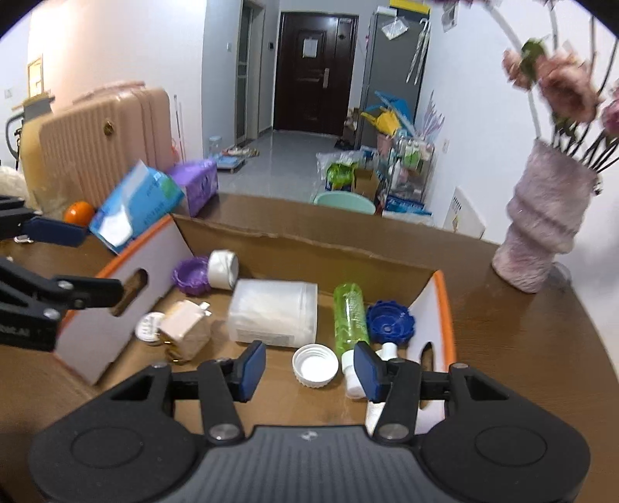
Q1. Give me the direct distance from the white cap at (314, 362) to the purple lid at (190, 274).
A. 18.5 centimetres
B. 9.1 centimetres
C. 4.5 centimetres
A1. A

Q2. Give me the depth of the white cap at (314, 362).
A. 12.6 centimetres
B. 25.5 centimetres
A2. B

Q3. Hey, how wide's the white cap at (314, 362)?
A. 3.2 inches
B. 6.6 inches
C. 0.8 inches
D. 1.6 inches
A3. D

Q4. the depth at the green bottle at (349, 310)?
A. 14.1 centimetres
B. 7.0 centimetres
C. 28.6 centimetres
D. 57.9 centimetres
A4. C

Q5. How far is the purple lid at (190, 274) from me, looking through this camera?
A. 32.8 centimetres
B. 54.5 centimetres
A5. A

